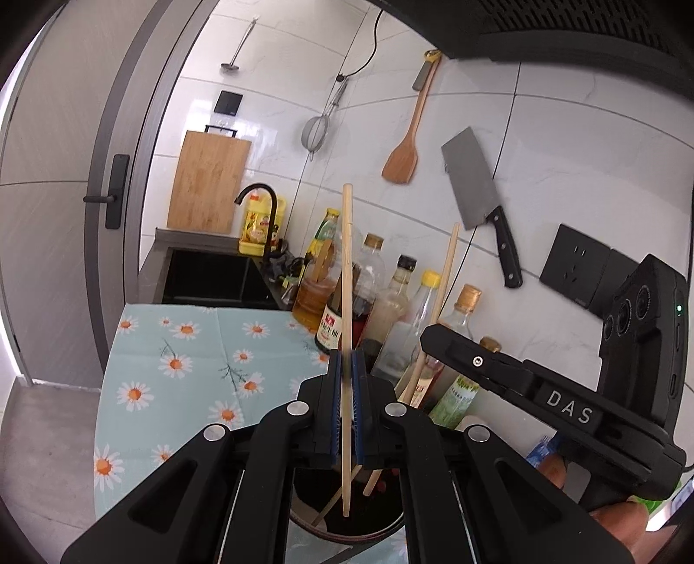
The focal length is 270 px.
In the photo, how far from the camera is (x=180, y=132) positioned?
680 millimetres

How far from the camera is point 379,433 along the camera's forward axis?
0.241 feet

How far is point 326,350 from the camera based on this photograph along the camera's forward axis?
0.551 m

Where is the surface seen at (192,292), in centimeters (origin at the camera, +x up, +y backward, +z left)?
(-0.9, -88.0, 58.3)

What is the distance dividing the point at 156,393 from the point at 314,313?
391 millimetres

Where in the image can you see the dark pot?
[347, 526]

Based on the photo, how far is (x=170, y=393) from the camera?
12.27 inches

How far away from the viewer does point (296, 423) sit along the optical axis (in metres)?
0.073

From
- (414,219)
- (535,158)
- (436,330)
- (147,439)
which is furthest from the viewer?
(414,219)

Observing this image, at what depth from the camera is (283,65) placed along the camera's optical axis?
2.377ft

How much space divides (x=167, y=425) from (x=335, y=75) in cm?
120.6

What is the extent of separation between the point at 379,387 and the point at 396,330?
369 millimetres

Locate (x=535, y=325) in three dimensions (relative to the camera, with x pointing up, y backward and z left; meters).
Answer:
(-0.050, -0.311, -0.264)

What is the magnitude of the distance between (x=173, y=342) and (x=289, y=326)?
27.1 centimetres

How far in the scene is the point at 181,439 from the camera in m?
0.254

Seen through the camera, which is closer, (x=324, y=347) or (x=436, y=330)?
(x=436, y=330)

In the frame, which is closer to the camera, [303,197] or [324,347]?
[324,347]

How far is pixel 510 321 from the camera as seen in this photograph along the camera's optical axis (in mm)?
345
